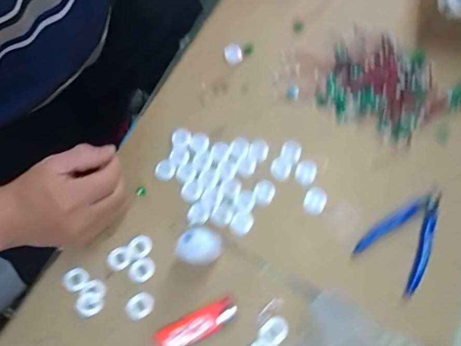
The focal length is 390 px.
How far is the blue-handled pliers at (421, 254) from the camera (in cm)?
41.8
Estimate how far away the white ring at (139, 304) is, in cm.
41.4
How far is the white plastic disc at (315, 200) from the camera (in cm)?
44.3
